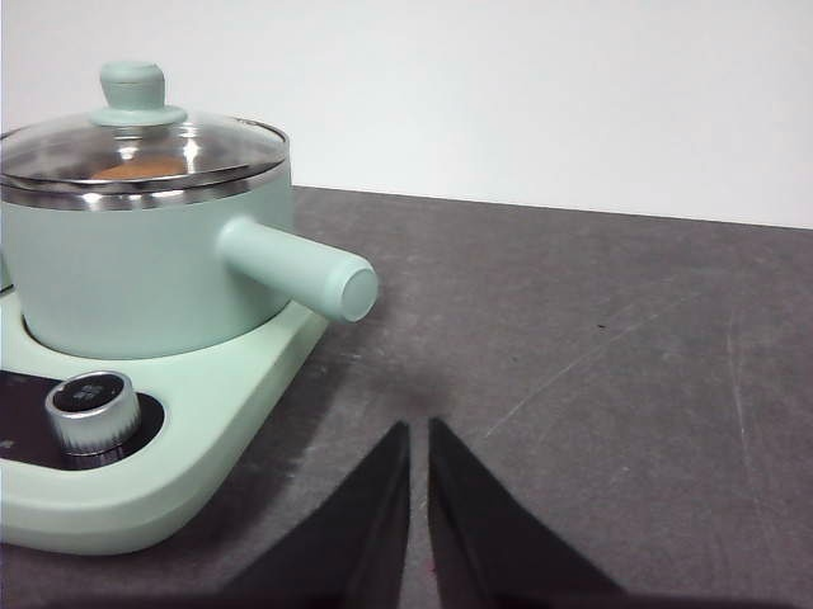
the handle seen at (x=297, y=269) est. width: 3 centimetres
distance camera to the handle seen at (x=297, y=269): 25 centimetres
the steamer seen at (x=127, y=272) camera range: 27 centimetres
